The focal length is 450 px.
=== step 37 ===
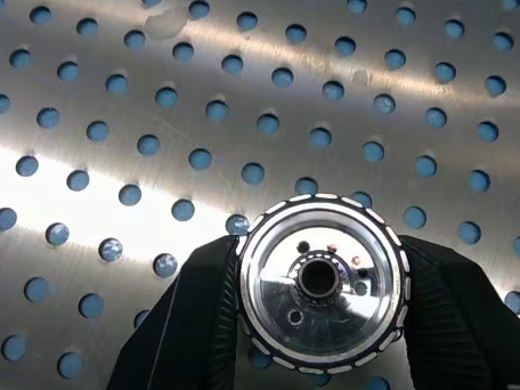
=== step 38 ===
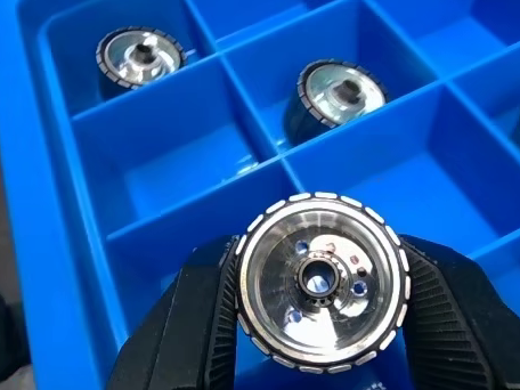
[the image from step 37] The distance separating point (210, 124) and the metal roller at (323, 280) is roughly 0.071 m.
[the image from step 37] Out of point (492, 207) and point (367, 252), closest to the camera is point (367, 252).
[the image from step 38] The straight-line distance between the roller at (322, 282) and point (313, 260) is 0.006 m.
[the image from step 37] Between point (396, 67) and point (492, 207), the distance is 0.056 m.
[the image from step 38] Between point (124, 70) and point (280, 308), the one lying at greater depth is point (124, 70).
